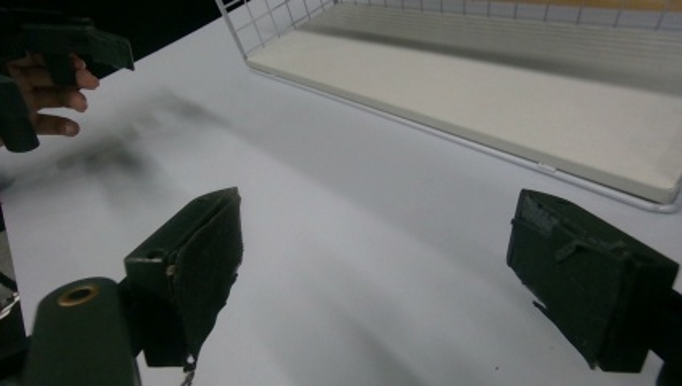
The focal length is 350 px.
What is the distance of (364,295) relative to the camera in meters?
0.181

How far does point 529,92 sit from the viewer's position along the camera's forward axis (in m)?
0.241

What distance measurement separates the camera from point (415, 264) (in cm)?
18.7

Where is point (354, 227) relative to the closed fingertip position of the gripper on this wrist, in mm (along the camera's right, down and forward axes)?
(0, 15, 101)

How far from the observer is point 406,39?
1.117ft

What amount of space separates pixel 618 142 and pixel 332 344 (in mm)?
189

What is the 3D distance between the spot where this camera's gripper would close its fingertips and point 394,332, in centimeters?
8.0

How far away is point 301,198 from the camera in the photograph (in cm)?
24.2

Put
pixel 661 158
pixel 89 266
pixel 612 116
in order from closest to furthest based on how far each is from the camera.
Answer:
pixel 661 158 → pixel 612 116 → pixel 89 266

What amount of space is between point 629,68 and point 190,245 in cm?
29.2

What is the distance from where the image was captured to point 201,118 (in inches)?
14.07

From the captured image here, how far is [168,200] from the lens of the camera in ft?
0.904

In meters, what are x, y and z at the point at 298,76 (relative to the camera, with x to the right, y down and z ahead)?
(-0.041, -0.114, 0.343)

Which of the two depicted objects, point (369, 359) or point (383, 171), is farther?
point (383, 171)

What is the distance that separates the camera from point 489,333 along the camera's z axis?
15.4 cm

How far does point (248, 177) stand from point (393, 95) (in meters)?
0.131

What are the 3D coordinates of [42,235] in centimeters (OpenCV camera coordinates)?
(-24.1, 3.5, 28.1)

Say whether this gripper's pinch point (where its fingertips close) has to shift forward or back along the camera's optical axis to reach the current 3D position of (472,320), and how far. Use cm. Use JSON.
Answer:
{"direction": "forward", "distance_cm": 4.7}

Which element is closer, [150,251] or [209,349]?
[150,251]

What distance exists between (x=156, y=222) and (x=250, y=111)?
0.464 ft

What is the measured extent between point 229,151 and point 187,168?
38 millimetres

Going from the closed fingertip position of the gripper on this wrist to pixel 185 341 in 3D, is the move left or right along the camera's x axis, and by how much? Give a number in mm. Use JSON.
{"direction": "left", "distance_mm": 39}

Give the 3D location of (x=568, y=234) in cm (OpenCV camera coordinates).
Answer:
(4.3, 0.8, 6.6)

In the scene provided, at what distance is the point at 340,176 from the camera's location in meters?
0.249

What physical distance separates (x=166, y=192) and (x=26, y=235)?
0.123 metres

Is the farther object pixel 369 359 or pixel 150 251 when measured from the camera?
pixel 369 359

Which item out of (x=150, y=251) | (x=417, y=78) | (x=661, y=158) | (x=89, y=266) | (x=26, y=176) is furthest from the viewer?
(x=26, y=176)
